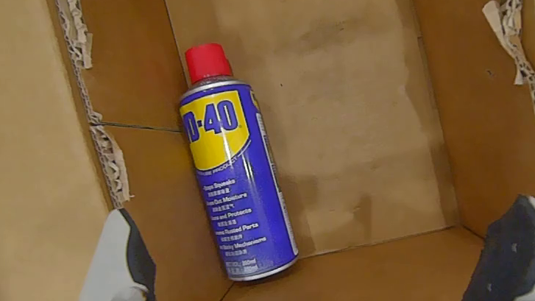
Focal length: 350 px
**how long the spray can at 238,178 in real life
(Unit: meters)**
0.193

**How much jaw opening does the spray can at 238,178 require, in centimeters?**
6.2

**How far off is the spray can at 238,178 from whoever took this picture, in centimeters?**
27.4

